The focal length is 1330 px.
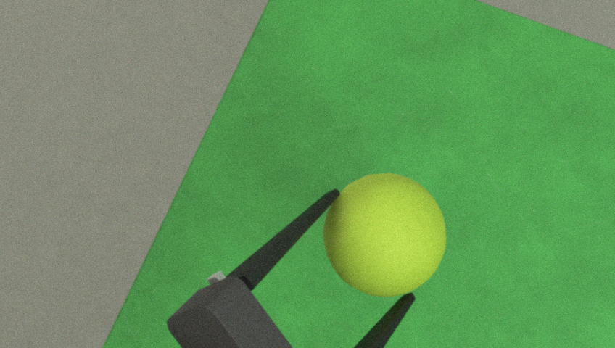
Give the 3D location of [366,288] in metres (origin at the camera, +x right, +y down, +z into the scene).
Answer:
(0.037, 0.073, 0.842)

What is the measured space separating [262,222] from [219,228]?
0.106ft

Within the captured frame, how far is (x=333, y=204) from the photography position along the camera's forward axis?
0.849 m

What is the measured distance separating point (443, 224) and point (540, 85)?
23.2 centimetres

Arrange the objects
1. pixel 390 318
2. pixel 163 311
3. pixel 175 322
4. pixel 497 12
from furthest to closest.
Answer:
pixel 497 12, pixel 163 311, pixel 390 318, pixel 175 322

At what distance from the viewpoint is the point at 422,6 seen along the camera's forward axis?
1063 mm

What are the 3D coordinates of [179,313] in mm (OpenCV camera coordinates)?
(-73, 79, 756)

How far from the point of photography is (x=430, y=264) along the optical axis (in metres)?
0.838

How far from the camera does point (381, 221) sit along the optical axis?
822mm

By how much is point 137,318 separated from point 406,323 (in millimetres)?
196

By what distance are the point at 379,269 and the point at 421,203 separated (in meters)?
0.051

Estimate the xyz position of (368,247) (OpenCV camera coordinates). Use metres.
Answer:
(0.038, 0.046, 0.823)

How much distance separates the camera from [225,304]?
741mm

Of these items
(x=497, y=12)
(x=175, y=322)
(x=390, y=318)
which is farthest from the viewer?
(x=497, y=12)

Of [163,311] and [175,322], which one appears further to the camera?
[163,311]

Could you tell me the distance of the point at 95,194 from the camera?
74.83 inches

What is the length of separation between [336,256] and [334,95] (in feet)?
0.737

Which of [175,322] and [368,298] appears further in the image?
[368,298]

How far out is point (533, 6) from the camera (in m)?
2.011

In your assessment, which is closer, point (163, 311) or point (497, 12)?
point (163, 311)

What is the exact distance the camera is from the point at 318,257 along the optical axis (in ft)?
3.234

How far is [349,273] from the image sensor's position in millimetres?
838

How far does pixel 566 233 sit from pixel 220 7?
110.9 centimetres
